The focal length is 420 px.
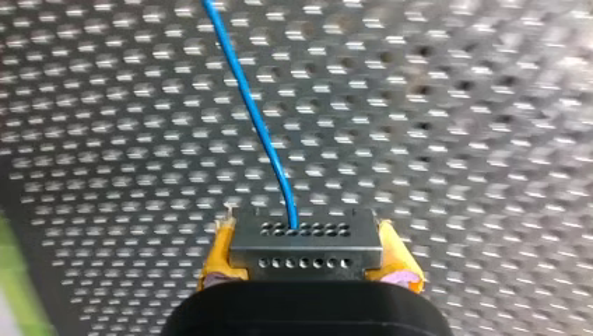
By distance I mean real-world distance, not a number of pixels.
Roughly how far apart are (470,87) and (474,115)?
0.049ft

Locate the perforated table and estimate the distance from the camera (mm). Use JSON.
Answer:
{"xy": [453, 105], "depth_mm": 219}

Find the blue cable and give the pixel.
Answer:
(259, 132)

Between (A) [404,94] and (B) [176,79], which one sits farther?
(B) [176,79]

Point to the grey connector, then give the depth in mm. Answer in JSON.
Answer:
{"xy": [305, 252], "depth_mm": 113}

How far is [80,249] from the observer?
33.8 centimetres

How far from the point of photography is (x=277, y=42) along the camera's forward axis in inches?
8.88

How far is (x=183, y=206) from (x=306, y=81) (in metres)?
0.127

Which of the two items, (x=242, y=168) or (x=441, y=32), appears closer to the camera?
(x=441, y=32)

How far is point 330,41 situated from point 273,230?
0.434ft

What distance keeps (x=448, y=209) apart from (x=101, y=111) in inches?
8.82

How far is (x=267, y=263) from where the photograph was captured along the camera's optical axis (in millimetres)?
115

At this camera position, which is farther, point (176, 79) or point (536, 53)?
point (176, 79)

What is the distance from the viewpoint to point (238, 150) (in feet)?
0.858

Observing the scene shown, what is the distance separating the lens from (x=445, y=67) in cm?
21.2

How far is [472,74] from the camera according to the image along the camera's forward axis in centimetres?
21.0

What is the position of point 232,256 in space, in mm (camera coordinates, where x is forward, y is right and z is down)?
(115, -18, 21)

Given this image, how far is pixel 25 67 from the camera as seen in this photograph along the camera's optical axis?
27.1 cm

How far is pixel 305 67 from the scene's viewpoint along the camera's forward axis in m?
0.229

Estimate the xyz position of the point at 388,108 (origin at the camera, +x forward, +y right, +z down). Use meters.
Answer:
(0.227, 0.048, -0.038)
